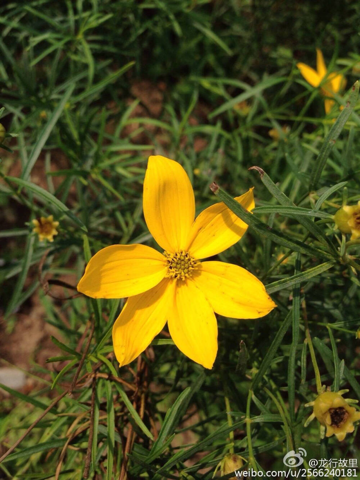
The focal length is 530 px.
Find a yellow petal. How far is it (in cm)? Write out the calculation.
Pixel: (168, 203)
Opposite edges: (162, 157), (174, 251)
Apparent size = sqrt((174 - 162)^2 + (251 - 157)^2) = 95 px
Physical size ≈ 2.6 cm
Depth = focal length * physical size / apparent size = 530 * 2.6 / 95 = 14.5 cm
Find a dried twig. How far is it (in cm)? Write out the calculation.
Pixel: (82, 360)
Opposite edges: (70, 394), (94, 323)
Apparent size = sqrt((94 - 70)^2 + (394 - 323)^2) = 75 px
Physical size ≈ 2.0 cm
Depth = focal length * physical size / apparent size = 530 * 2.0 / 75 = 14.1 cm
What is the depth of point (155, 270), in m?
0.15
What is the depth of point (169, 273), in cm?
14.9
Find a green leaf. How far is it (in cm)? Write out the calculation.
Pixel: (266, 228)
Opposite edges: (211, 189), (332, 258)
Apparent size = sqrt((332 - 211)^2 + (258 - 189)^2) = 139 px
Physical size ≈ 3.5 cm
Depth = focal length * physical size / apparent size = 530 * 3.5 / 139 = 13.3 cm
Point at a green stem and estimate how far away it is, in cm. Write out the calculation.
Pixel: (312, 350)
Opposite edges: (302, 302), (319, 394)
Apparent size = sqrt((319 - 302)^2 + (394 - 302)^2) = 94 px
Physical size ≈ 2.4 cm
Depth = focal length * physical size / apparent size = 530 * 2.4 / 94 = 13.5 cm
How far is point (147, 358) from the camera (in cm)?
17.1
